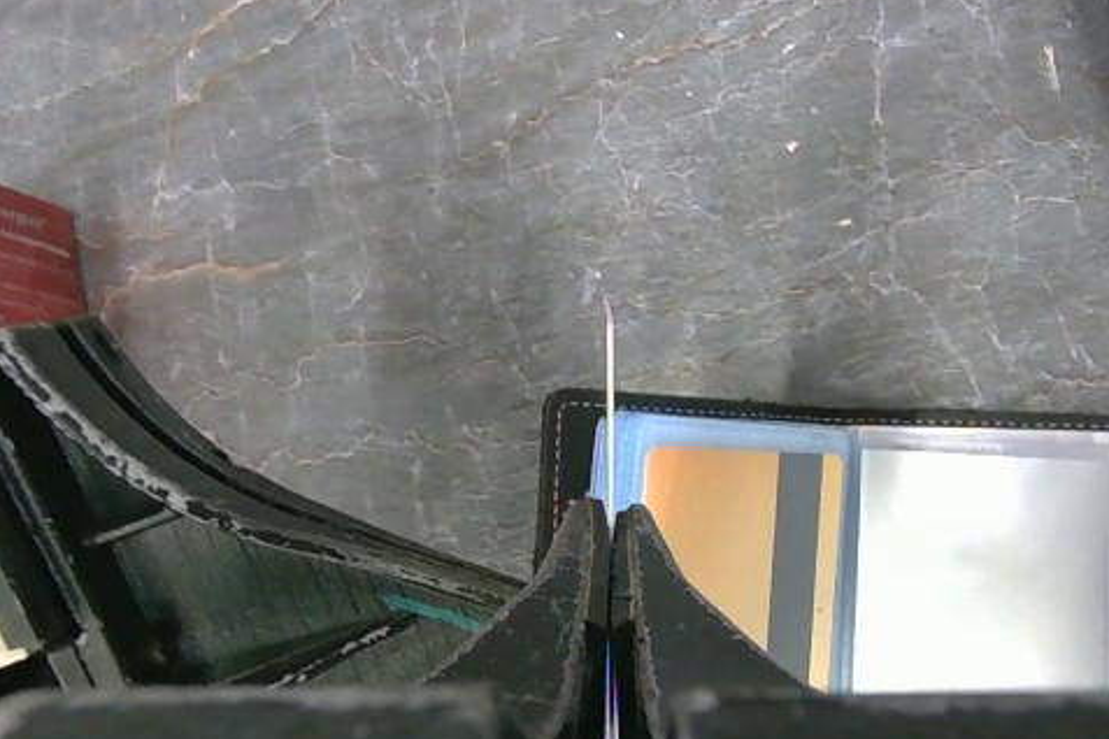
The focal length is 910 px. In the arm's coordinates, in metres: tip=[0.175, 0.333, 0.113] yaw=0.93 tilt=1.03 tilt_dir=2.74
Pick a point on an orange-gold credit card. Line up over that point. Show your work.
Orange-gold credit card: at (759, 535)
Going straight down, the gripper lands at: (751, 521)
Gap right in the image ~ 0.007 m
Gap up in the image ~ -0.003 m
Image right, in the arm's axes = (cos(yaw), sin(yaw)) = (cos(0.93), sin(0.93)) = (0.598, 0.802)
Image up, in the arm's axes = (-sin(yaw), cos(yaw)) = (-0.802, 0.598)
Move = gap right * image right + gap up * image up = 0.007 * (0.598, 0.802) + (-0.003) * (-0.802, 0.598) = (0.007, 0.004) m
New position = tip + move = (0.175, 0.333) + (0.007, 0.004) = (0.182, 0.337) m
Length of the move = sqrt(0.007**2 + 0.004**2) = 0.008 m
Lined up before the move (within 0.02 m)? 0.008 < 0.02, so yes
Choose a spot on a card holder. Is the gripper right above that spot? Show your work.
Card holder: at (982, 603)
Going straight down, the gripper lands at: (751, 521)
Gap right in the image ~ 0.056 m
Gap up in the image ~ -0.020 m
Image right, in the arm's axes = (cos(yaw), sin(yaw)) = (cos(0.93), sin(0.93)) = (0.598, 0.802)
Image up, in the arm's axes = (-sin(yaw), cos(yaw)) = (-0.802, 0.598)
Move = gap right * image right + gap up * image up = 0.056 * (0.598, 0.802) + (-0.020) * (-0.802, 0.598) = (0.050, 0.033) m
New position = tip + move = (0.175, 0.333) + (0.050, 0.033) = (0.225, 0.366) m
Length of the move = sqrt(0.050**2 + 0.033**2) = 0.060 m
Lined up (within 0.02 m)? 0.060 >= 0.02, so no
